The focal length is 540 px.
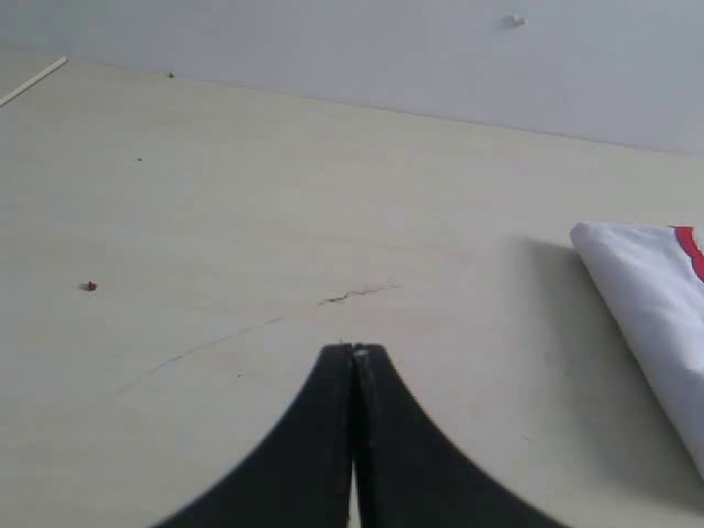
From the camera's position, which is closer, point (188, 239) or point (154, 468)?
point (154, 468)

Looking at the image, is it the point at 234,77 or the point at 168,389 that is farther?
the point at 234,77

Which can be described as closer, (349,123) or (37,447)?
(37,447)

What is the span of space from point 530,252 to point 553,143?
0.249m

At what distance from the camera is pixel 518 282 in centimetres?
42.0

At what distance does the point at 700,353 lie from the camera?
32.1 cm

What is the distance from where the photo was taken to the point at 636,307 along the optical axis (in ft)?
1.200

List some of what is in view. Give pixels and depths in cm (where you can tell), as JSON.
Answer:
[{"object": "white T-shirt", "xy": [649, 298], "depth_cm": 36.6}, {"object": "thin crack", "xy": [358, 293], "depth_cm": 38.6}, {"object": "red logo", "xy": [692, 249]}]

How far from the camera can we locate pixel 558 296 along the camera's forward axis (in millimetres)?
412

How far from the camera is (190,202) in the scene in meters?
0.452

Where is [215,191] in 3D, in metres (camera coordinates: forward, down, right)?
(0.470, -0.041, -0.117)

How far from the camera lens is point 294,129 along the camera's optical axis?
23.37 inches

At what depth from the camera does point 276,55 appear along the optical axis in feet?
2.097

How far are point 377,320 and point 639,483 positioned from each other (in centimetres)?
17.2

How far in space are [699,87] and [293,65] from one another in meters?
0.466

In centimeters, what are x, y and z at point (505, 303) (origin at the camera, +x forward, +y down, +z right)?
(39.8, 4.7, 11.4)

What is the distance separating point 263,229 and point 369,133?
0.737ft

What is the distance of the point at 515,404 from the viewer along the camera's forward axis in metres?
0.324
